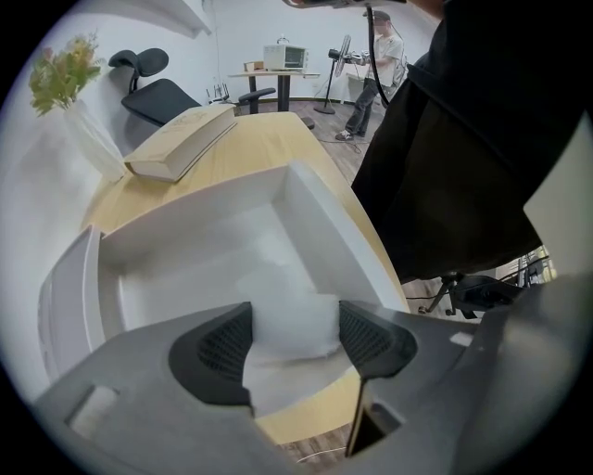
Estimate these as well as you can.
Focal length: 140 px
The depth of the wooden table @ (264, 144) is 9.8 inches.
Out of the thick pale book @ (181, 140) and the white open box @ (199, 246), closest to the camera is the white open box.
From the lens, pixel (322, 276) is about 5.5 inches away.
The camera sees pixel (327, 147) at a depth of 57.3 inches.
Pixel (353, 198) sits 8.3 inches from the camera.
Straight-line distance, the wooden table @ (264, 144) to the white open box @ (199, 246): 9.0 inches.
